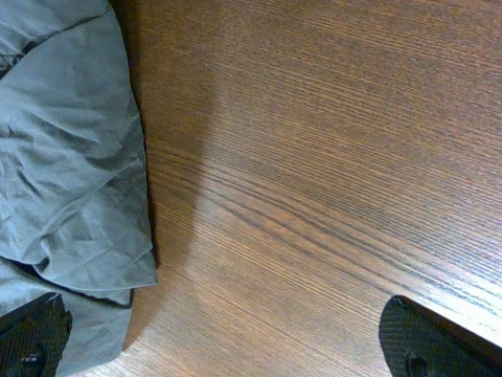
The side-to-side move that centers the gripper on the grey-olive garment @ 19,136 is 0.149 m left.
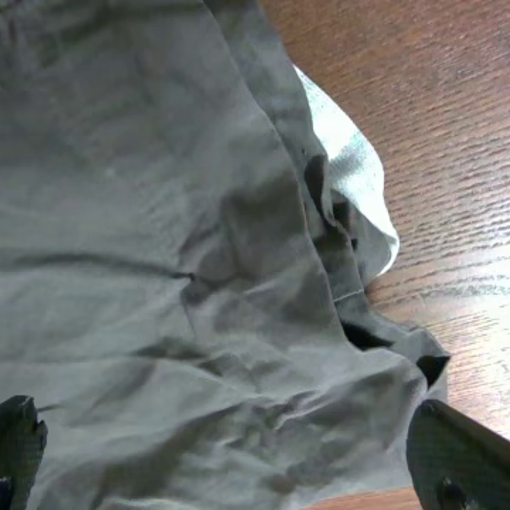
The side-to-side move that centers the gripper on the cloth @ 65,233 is 0.065 m left.
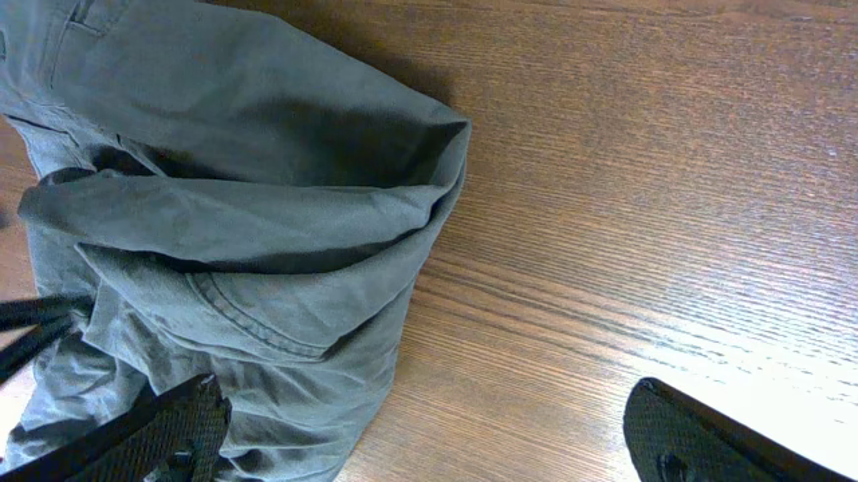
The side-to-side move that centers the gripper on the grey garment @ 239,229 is 0.077 m left.
